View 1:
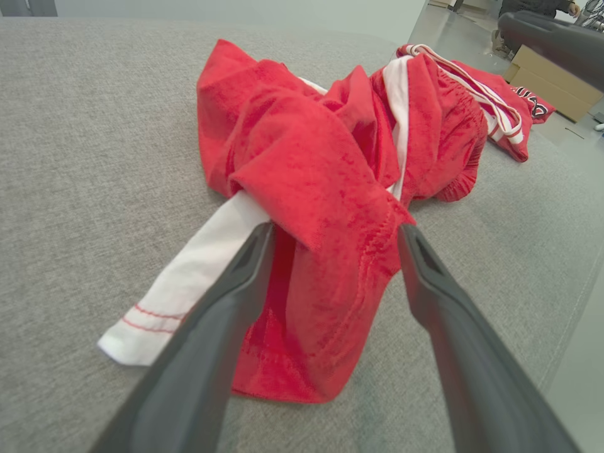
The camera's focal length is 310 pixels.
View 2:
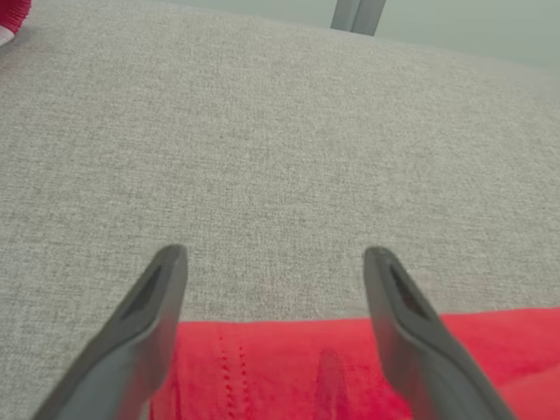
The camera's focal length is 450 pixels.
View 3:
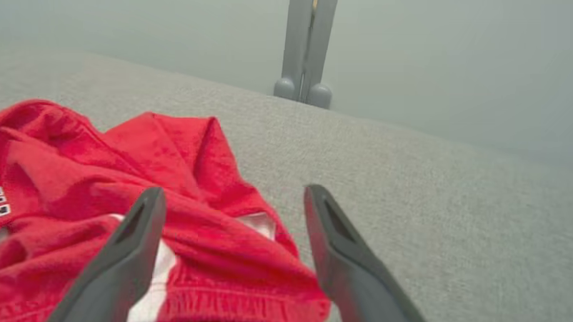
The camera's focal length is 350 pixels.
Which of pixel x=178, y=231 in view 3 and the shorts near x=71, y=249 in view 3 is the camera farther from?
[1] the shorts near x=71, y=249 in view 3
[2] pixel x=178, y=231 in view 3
[2]
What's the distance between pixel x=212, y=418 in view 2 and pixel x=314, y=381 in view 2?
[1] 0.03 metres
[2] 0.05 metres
[1]
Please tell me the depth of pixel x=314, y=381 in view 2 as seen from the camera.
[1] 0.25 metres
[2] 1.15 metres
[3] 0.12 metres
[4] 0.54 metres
[3]
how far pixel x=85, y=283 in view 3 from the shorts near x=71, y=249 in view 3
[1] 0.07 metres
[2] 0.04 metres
[1]
